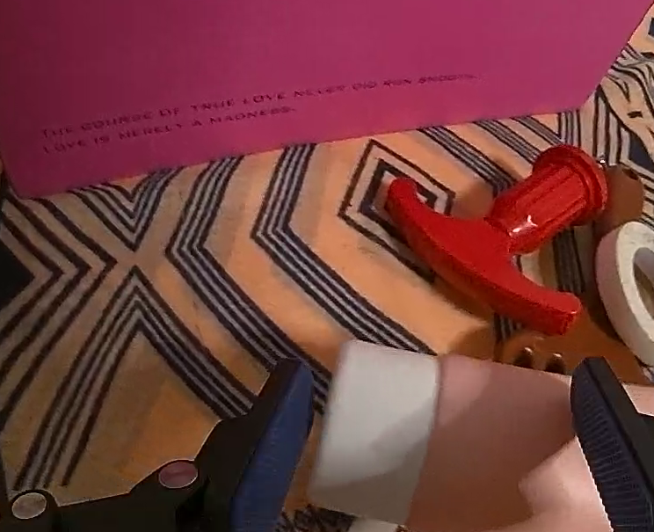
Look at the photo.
[request] Let me know whether pixel (348, 501) is farther from the camera than 90 millimetres. (yes/no)
[reply] yes
[request] Let me know whether pixel (219, 472) is farther from the camera than 50 millimetres. (yes/no)
[reply] yes
[request] Let me know whether pixel (491, 15) is farther from the camera than 420 millimetres. (yes/no)
[reply] no
[request] Let me know whether pixel (125, 305) is farther from the camera than 70 millimetres. (yes/no)
[reply] yes
